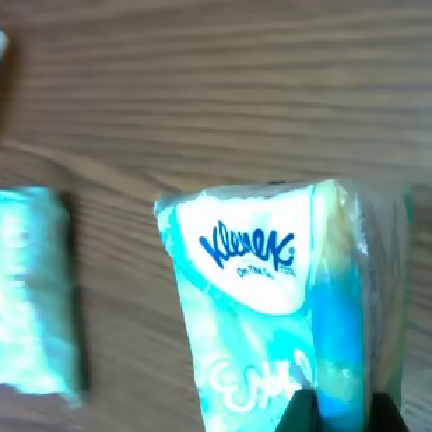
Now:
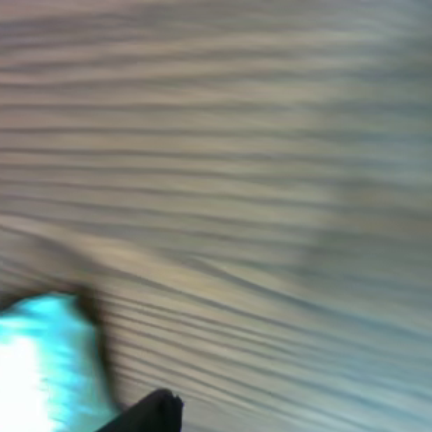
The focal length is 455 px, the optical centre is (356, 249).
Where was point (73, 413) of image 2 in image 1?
[36, 266]
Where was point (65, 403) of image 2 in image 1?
[31, 255]
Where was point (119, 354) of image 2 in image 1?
[82, 245]
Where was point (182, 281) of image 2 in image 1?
[129, 187]
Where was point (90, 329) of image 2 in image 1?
[64, 213]
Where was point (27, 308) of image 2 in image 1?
[26, 191]
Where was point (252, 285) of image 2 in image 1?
[171, 188]
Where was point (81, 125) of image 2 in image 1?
[87, 83]
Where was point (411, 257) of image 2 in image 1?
[265, 165]
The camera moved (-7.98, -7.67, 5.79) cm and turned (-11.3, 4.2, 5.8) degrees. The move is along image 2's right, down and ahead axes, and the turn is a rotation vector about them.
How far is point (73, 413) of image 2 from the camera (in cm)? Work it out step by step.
In image 1: (36, 266)
Lens distortion: too large to triangulate
Depth ~ 16.6 cm
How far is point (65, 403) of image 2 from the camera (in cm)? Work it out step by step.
In image 1: (31, 255)
Lens distortion: too large to triangulate
Depth ~ 16.3 cm
